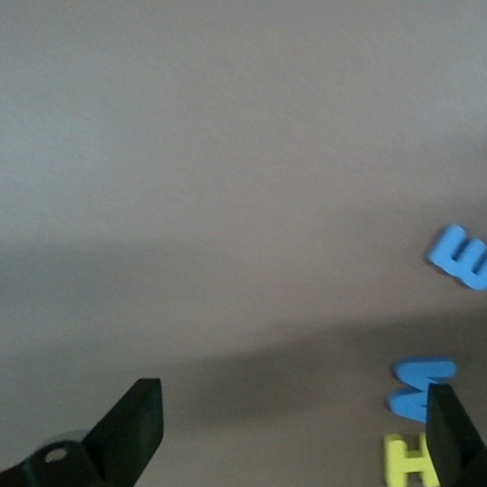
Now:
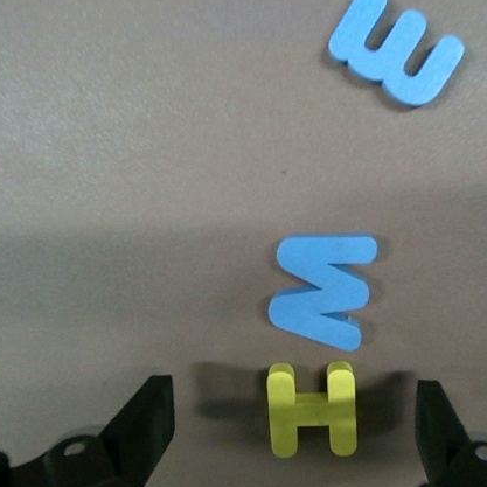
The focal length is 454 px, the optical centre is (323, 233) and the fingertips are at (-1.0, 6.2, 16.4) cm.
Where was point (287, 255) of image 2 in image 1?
[403, 372]
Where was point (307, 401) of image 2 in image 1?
[411, 456]
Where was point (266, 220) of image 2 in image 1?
[390, 350]
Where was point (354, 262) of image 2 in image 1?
[442, 376]
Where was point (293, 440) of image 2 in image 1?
[402, 481]
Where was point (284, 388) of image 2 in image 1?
[398, 449]
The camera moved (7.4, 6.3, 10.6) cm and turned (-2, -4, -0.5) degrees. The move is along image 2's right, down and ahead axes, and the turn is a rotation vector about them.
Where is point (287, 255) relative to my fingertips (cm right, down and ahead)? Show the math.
Same point in image 1: (403, 372)
Lens distortion: small
Corrected for the turn = (403, 372) rotated by (2, 4, 0.5) degrees = (434, 358)
Shift in x = 434 - 287 = 147 px
Pixels from centre = 434 - 323 = 111 px
Depth = (focal length * move right - pixels from centre * move ahead) / shift = (454 * 7.4 - 111 * 10.6) / 147 = (3359.6 - 1176.6) / 147 = 2183 / 147 = 14.9 cm
Right of the camera = (x - centre x) * depth / focal length = (287 - 323) * 14.9 / 454 = -1.2 cm
Down from the camera = (y - centre y) * depth / focal length = (255 - 233) * 14.9 / 454 = 0.7 cm
From the fingertips = (right, down, depth) - fingertips = (-1.2, 0.7, 14.9) - (-1.0, 6.2, 16.4) = (-0.2, -5.5, -1.5) cm
Would closing now pinch that exact spot? no
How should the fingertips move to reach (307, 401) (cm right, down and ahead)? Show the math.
Same point in image 1: (411, 456)
Lens distortion: small
Corrected for the turn = (411, 456) rotated by (2, 4, 0.5) degrees = (441, 441)
Shift in x = 441 - 307 = 134 px
Pixels from centre = 441 - 323 = 118 px
Depth = (focal length * move right - pixels from centre * move ahead) / shift = (454 * 7.4 - 118 * 10.6) / 134 = (3359.6 - 1250.8) / 134 = 2108.8 / 134 = 15.7 cm
Right of the camera = (x - centre x) * depth / focal length = (307 - 323) * 15.7 / 454 = -0.6 cm
Down from the camera = (y - centre y) * depth / focal length = (401 - 233) * 15.7 / 454 = 5.8 cm
From the fingertips = (right, down, depth) - fingertips = (-0.6, 5.8, 15.7) - (-1.0, 6.2, 16.4) = (0.4, -0.4, -0.7) cm
Would closing now pinch that exact spot? yes
